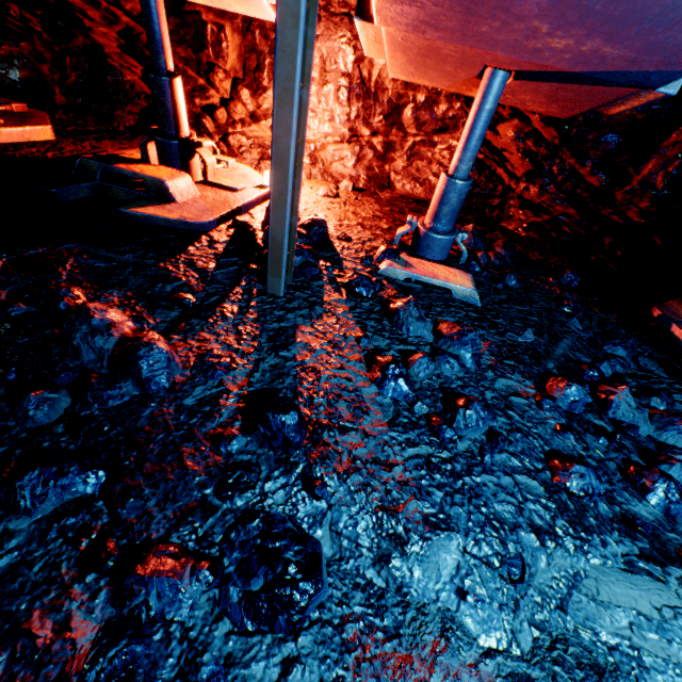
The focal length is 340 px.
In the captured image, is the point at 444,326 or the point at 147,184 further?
the point at 147,184

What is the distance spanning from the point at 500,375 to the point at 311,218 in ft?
6.54

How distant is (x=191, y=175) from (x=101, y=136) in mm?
2316

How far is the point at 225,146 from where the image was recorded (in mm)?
4801

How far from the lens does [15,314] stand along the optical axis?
174 cm

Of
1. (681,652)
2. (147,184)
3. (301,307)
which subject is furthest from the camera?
(147,184)

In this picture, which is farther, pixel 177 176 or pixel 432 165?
pixel 432 165

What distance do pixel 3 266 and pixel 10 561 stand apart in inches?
65.9

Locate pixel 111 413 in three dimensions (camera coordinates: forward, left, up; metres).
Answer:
(1.42, 0.96, -0.30)

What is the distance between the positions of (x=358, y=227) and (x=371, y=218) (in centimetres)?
42

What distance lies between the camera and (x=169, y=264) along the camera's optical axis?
7.34ft

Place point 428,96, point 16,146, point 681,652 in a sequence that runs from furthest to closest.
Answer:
1. point 428,96
2. point 16,146
3. point 681,652

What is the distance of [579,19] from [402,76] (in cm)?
168

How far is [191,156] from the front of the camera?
3.26 metres

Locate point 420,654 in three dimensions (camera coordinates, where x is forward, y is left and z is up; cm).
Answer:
(105, -24, -97)

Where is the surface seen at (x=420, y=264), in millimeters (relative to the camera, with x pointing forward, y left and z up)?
(2854, -664, 638)

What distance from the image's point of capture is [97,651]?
886mm

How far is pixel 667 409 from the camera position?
2305 millimetres

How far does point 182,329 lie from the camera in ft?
6.18

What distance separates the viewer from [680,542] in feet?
5.15

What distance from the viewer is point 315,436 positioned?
1.50 metres

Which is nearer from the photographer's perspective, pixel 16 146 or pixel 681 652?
pixel 681 652

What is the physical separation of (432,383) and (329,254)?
1436mm
